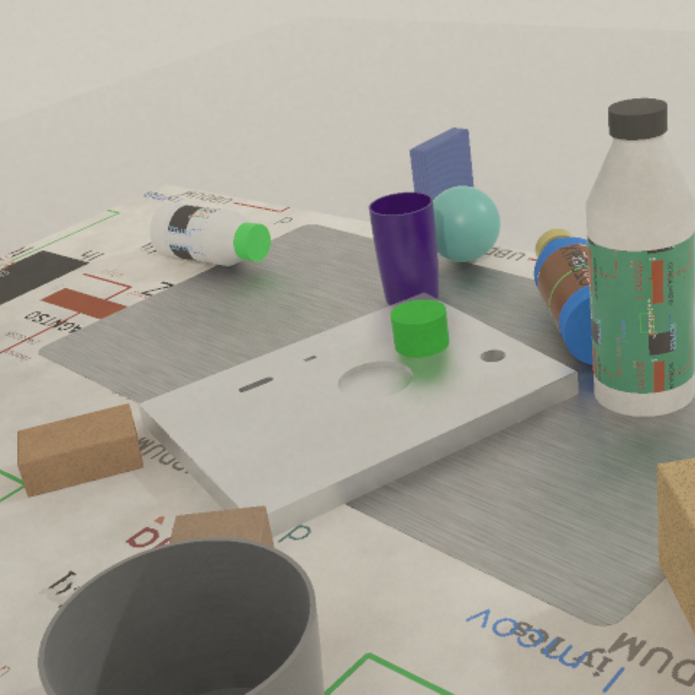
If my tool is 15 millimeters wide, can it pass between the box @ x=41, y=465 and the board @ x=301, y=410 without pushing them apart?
No
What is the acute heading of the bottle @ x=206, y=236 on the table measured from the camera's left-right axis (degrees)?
36
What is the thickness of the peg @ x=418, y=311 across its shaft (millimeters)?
35
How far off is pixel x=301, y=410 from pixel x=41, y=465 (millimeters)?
150
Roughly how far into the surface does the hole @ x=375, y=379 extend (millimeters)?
4
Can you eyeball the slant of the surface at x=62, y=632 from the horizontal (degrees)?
86
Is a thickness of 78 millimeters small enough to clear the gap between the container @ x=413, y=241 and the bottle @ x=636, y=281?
Yes
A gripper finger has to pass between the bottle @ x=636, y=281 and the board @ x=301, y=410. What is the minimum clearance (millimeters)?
9
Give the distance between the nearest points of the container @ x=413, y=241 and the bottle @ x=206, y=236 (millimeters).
122
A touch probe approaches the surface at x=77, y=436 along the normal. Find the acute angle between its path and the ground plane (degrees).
90
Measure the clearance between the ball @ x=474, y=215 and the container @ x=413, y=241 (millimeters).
21
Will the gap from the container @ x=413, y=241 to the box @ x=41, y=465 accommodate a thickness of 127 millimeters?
Yes
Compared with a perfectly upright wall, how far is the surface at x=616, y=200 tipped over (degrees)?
25
